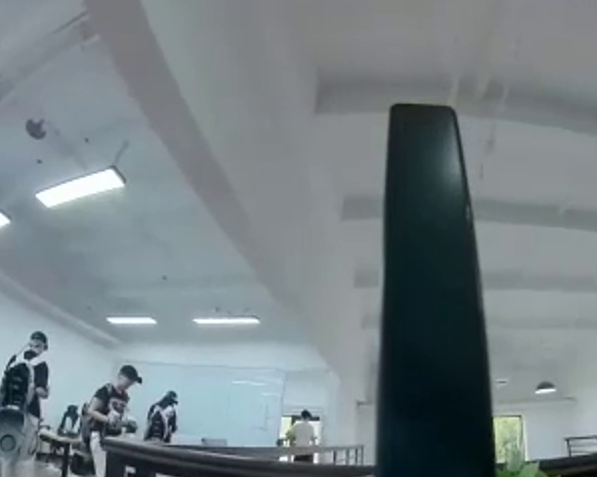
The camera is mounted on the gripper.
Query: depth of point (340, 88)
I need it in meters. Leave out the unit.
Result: 2.56
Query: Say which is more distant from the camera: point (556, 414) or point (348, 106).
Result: point (556, 414)
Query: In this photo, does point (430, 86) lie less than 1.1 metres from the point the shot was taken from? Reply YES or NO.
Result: NO
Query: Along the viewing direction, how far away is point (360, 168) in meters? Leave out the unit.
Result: 3.20
